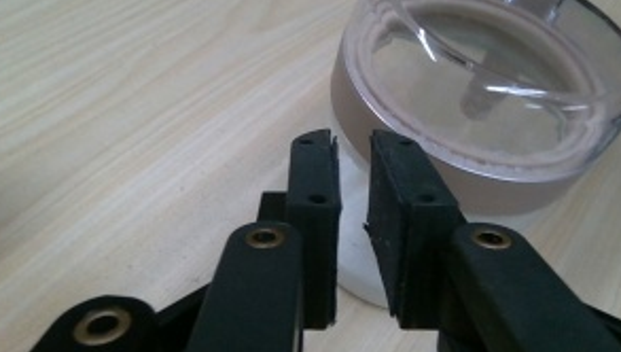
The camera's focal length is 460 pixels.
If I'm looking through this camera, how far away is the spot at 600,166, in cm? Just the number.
24.4
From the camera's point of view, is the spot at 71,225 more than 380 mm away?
no
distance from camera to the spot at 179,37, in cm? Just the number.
26.0
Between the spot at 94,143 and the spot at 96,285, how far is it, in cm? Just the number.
6.9
